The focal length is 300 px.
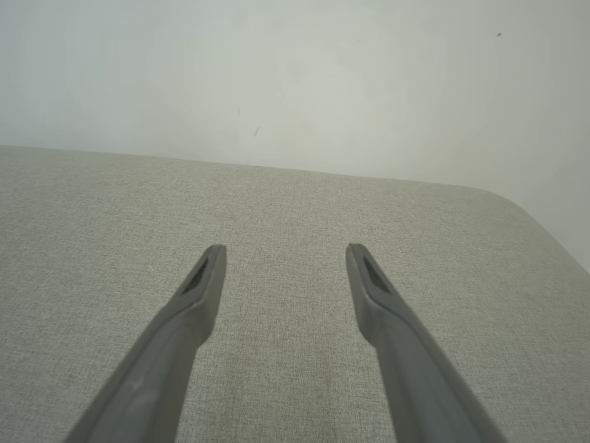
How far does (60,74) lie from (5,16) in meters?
0.11

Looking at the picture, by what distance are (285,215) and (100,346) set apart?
190 millimetres

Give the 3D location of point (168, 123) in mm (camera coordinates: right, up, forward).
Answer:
(-232, 178, 547)

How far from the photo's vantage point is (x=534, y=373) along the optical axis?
0.20m

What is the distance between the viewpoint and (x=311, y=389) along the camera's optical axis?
0.18 metres

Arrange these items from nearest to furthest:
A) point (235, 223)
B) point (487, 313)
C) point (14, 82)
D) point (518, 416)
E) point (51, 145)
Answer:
point (518, 416) < point (487, 313) < point (235, 223) < point (14, 82) < point (51, 145)

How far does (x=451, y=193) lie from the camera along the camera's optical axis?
41.8 centimetres

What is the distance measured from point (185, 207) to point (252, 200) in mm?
69

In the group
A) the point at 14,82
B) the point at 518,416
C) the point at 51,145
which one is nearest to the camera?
the point at 518,416

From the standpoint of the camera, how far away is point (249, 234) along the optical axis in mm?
281

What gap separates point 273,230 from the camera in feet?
0.95

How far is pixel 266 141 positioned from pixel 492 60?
392 mm

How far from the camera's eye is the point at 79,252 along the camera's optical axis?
0.24 meters

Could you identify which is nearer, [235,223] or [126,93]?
[235,223]

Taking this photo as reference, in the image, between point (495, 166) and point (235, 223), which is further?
point (495, 166)

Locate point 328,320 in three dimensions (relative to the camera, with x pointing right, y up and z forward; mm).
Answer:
(24, -71, 218)

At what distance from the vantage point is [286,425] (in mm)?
168

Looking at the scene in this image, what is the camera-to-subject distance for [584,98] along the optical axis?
487 mm

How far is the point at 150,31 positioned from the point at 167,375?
559 mm

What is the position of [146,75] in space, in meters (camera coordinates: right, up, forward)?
(-0.251, 0.247, 0.502)

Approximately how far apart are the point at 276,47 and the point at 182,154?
0.852ft

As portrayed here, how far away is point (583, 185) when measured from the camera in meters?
0.57

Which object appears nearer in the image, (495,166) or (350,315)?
(350,315)
